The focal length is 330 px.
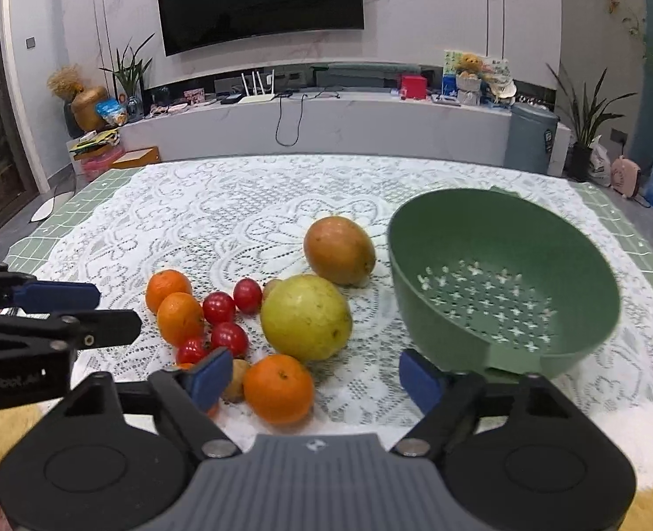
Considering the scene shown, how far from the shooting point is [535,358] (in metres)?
0.142

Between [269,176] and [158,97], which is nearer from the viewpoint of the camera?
[269,176]

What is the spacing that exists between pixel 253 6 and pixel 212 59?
45.4cm

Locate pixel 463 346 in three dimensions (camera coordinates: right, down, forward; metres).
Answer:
(0.078, 0.045, 0.171)

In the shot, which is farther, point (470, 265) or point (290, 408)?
point (470, 265)

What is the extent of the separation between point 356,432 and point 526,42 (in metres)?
2.131

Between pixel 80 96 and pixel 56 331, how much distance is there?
2606mm

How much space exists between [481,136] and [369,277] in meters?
1.589

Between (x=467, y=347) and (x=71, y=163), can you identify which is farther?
(x=71, y=163)

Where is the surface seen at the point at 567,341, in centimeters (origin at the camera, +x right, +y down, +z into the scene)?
(20.5, 6.2, 21.9)

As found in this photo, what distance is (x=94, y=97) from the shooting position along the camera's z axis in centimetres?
168.3

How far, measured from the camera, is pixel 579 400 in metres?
0.194

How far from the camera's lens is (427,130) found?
1568mm

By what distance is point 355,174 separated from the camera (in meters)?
0.520

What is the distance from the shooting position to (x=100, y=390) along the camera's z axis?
0.071 m

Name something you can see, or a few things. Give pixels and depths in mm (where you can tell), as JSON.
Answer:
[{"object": "green checked mat", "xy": [627, 227]}, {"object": "green colander", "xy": [504, 282], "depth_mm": 306}, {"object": "large yellow-green fruit", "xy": [306, 317], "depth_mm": 215}, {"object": "mango", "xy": [338, 250], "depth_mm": 284}, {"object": "mandarin", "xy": [279, 388], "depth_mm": 193}, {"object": "dark wall screen", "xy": [260, 10], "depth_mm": 1400}]

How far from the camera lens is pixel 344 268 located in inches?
11.27

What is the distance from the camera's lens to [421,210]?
0.932ft
